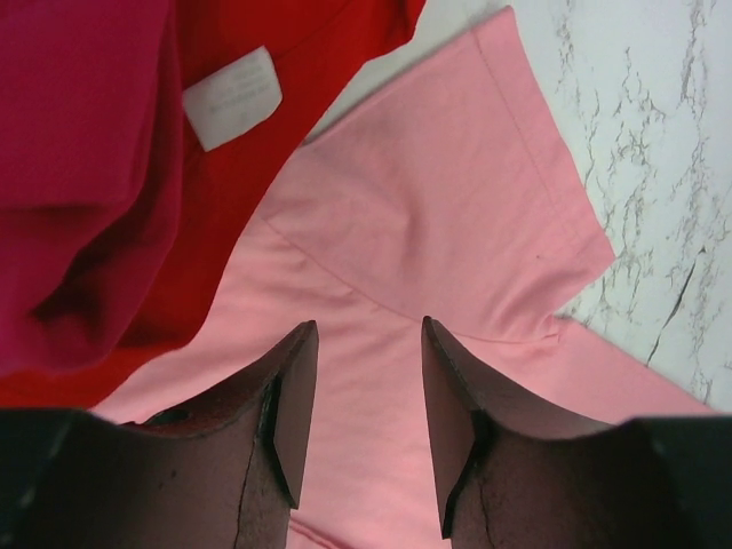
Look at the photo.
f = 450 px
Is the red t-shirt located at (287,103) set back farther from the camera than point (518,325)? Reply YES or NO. NO
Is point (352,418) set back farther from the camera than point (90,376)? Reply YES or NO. YES
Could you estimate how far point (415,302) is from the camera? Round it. 0.25 m
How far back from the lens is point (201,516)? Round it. 0.06 m
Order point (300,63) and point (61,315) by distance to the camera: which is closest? point (61,315)
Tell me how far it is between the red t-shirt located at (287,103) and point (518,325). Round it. 0.21 m
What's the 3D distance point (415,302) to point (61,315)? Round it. 0.19 m
